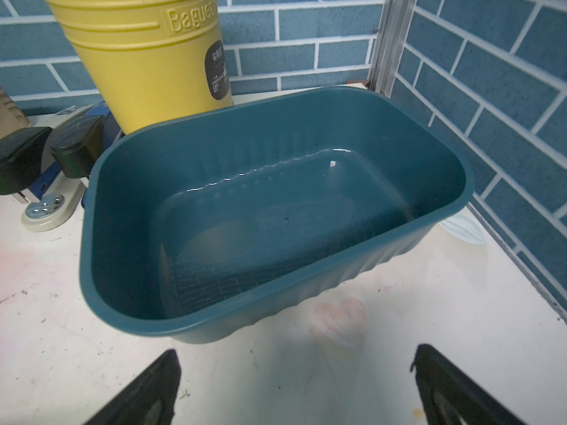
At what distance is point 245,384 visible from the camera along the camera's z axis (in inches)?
5.68

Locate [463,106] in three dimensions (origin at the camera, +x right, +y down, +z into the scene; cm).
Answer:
(22.2, -12.2, 29.1)

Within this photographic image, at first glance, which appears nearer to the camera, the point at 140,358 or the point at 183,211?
the point at 140,358

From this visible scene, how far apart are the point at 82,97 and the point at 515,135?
0.563 metres

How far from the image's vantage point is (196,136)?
217 millimetres

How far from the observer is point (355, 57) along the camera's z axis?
411mm

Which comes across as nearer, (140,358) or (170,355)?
(170,355)

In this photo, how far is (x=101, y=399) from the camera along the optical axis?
142 millimetres

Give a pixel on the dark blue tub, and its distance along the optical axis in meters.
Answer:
(278, 220), 0.221 meters

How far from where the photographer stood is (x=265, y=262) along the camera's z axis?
19.3cm

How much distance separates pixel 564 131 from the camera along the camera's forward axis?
7.67 inches

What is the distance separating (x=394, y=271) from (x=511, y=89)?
0.215 meters

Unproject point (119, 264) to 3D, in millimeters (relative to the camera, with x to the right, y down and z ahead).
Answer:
(-99, 30, 147)

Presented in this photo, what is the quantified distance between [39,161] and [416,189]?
1.077 ft

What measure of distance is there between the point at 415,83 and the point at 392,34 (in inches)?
3.04

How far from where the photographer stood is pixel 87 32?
16.6 centimetres

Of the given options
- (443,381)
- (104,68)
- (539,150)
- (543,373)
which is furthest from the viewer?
(539,150)

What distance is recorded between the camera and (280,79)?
16.35 inches
